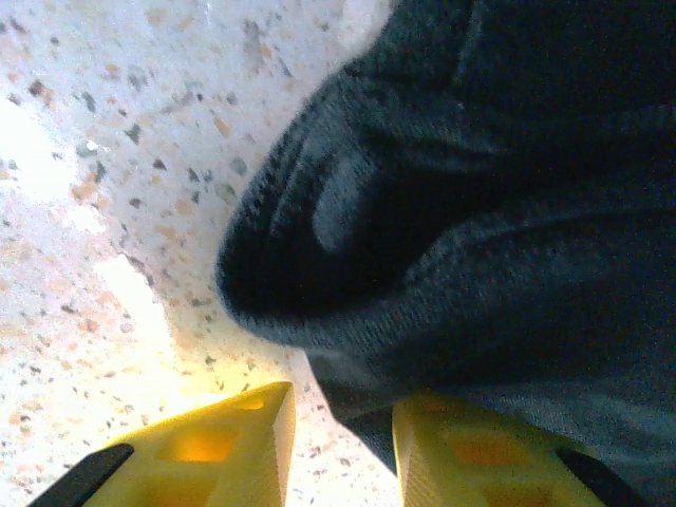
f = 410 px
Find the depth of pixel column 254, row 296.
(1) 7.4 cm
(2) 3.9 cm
(1)

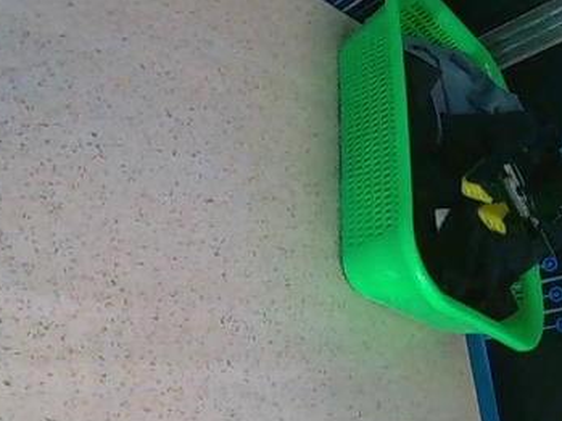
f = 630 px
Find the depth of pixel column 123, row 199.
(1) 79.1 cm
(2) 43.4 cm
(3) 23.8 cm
(2)

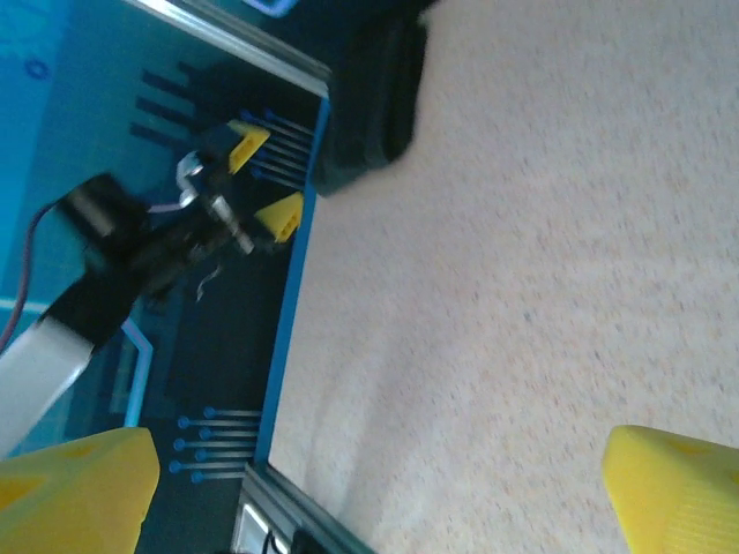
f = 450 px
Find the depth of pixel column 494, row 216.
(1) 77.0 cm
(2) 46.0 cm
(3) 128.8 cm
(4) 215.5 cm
(2)

